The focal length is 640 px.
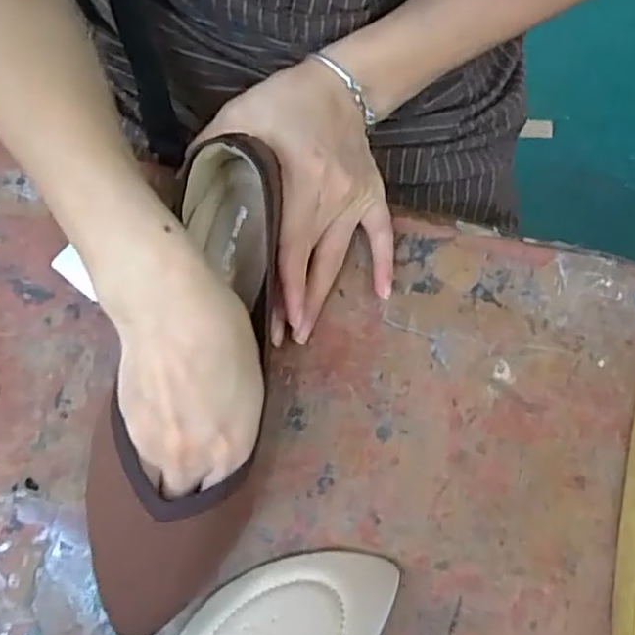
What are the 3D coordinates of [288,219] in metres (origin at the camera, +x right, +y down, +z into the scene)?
(-0.015, -0.051, 0.333)

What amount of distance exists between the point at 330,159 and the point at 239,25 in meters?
0.101

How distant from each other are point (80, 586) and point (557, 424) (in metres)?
0.272

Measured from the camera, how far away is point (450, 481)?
351mm

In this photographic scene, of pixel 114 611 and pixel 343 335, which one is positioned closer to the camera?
pixel 114 611

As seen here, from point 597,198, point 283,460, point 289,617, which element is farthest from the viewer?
point 597,198

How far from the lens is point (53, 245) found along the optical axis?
0.375 meters

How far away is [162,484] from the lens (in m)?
0.317

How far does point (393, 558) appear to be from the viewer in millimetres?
343

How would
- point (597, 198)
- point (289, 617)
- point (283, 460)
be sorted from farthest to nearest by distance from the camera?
1. point (597, 198)
2. point (283, 460)
3. point (289, 617)

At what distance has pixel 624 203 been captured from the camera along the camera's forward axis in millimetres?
1124

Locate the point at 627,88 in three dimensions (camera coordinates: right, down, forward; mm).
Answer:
(560, -413, 1146)

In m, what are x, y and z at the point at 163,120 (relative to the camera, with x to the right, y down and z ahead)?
(-0.090, -0.116, 0.381)

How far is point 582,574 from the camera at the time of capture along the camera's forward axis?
1.116 ft

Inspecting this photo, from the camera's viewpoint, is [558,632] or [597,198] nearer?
[558,632]

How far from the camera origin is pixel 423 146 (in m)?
0.434

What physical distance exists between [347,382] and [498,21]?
0.220 metres

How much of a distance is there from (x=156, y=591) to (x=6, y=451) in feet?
0.374

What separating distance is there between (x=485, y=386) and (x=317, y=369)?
95 millimetres

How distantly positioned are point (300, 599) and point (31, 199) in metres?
0.269

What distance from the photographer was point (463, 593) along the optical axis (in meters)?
0.340

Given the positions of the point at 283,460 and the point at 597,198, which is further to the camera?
the point at 597,198

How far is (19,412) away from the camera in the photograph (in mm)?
357
